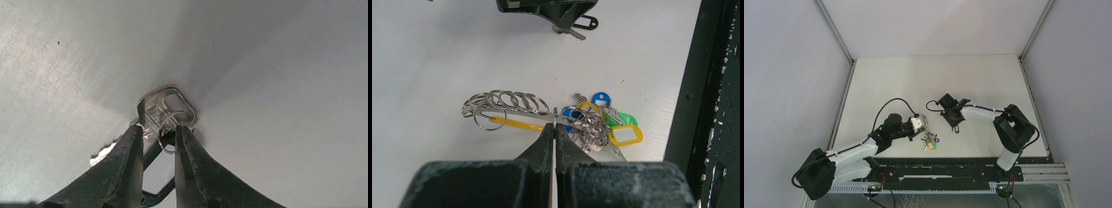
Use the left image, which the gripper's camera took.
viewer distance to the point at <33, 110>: 0.144 m
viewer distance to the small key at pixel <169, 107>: 0.149 m
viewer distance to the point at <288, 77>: 0.154 m
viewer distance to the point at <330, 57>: 0.152 m
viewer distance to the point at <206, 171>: 0.097 m
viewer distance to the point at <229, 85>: 0.152 m
